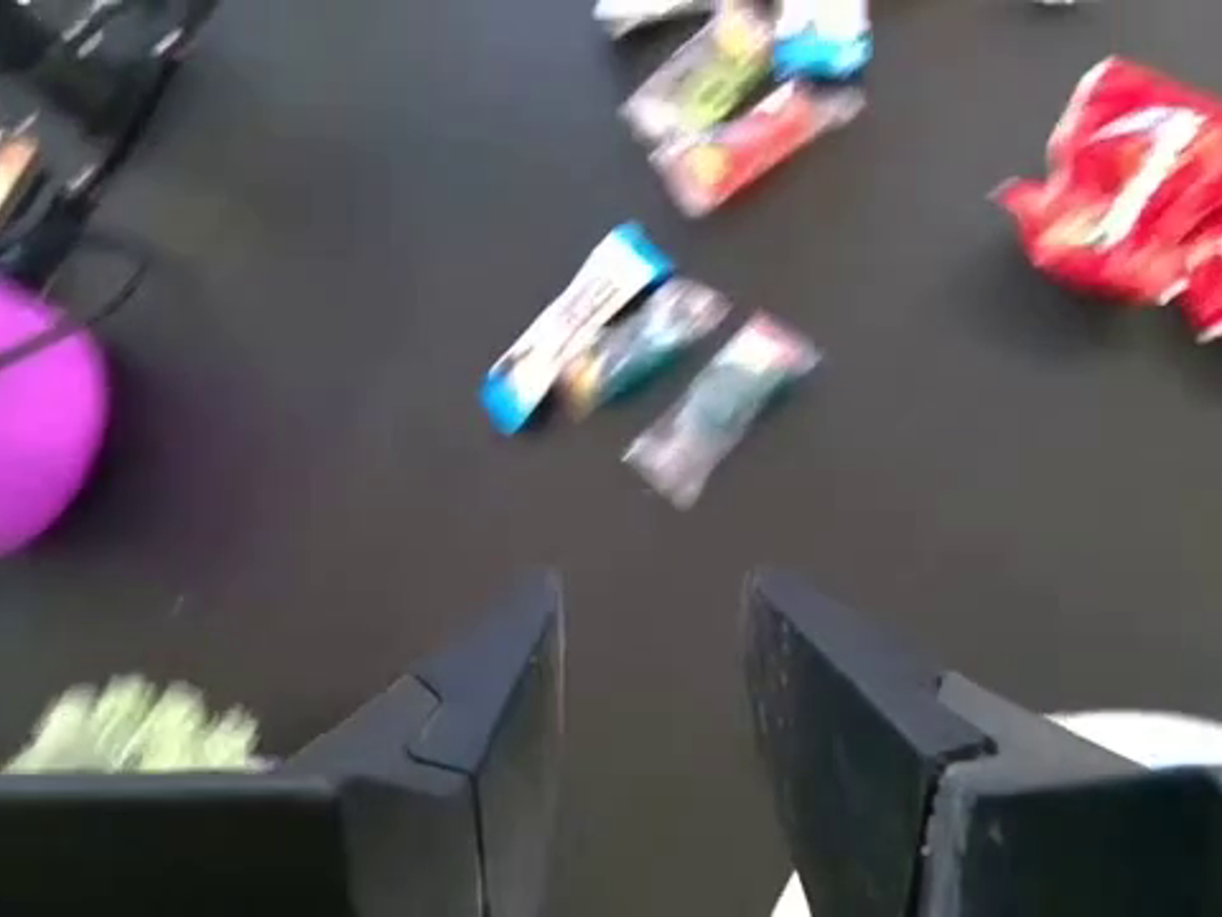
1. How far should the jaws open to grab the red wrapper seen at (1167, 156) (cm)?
7 cm.
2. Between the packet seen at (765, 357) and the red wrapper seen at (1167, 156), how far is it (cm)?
14 cm.
